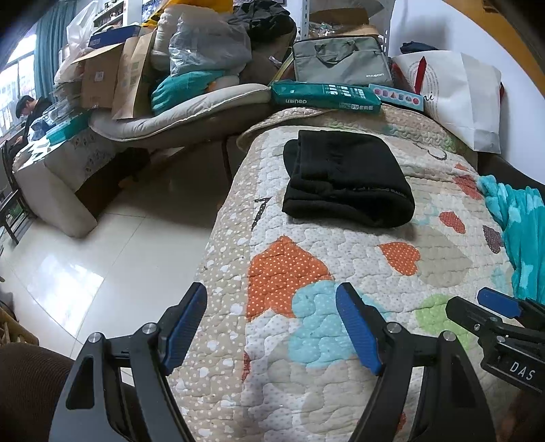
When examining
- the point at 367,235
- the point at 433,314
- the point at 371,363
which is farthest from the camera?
the point at 367,235

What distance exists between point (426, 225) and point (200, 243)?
0.647 metres

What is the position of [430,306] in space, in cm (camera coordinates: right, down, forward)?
(17.1, 8.3, 16.6)

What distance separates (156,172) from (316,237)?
43.50 inches

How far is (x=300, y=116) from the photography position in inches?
20.15

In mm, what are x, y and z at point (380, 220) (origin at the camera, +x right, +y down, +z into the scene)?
(134, -10, 233)

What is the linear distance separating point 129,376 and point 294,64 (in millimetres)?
1200

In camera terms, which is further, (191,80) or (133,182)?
(133,182)

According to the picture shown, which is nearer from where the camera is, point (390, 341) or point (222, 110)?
point (390, 341)

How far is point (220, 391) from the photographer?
13.0cm

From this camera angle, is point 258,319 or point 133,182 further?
point 133,182

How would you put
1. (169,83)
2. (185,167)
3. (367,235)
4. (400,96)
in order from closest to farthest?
1. (367,235)
2. (169,83)
3. (400,96)
4. (185,167)

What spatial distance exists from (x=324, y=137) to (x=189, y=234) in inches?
23.15

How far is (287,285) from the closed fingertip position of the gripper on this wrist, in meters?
0.072

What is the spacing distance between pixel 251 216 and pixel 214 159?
955 millimetres

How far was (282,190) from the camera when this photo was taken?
0.996 ft

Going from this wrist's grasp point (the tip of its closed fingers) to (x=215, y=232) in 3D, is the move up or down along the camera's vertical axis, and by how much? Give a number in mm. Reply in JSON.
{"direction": "up", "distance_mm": 29}

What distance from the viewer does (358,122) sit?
519 mm

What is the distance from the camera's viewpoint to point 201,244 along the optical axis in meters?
0.686

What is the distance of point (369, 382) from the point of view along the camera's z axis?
12.1 centimetres

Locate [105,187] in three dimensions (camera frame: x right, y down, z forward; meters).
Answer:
(-0.836, -0.210, 0.797)

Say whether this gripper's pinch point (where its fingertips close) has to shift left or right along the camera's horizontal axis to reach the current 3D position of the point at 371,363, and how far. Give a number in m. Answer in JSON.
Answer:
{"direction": "right", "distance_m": 0.038}

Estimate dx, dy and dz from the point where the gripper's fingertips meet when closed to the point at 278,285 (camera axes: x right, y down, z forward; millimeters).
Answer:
(6, 19, 67)

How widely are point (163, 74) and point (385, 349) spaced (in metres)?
0.878

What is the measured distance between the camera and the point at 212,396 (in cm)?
12.8

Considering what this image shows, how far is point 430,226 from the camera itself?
25.8 cm

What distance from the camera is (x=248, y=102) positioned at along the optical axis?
488 millimetres
